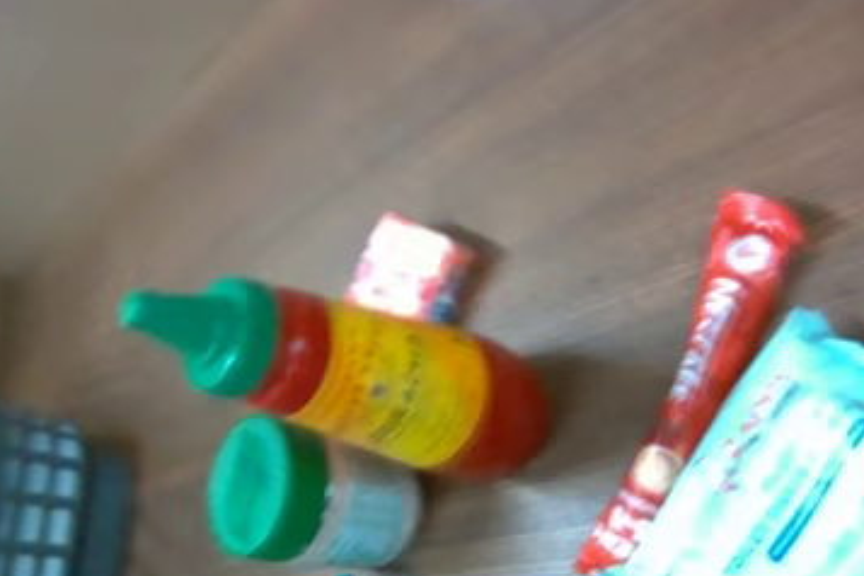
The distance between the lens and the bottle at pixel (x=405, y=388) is 284 millimetres.
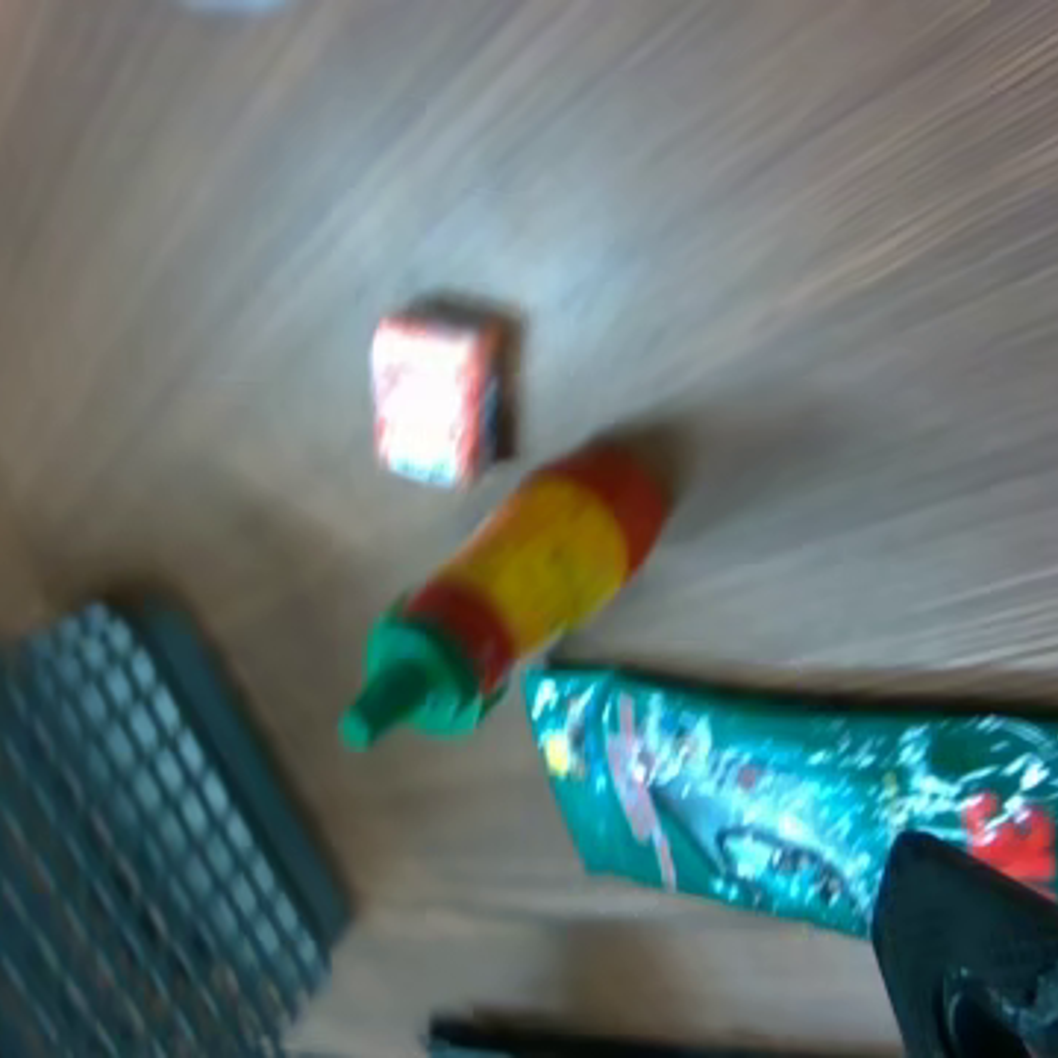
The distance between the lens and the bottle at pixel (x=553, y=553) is 351 millimetres.
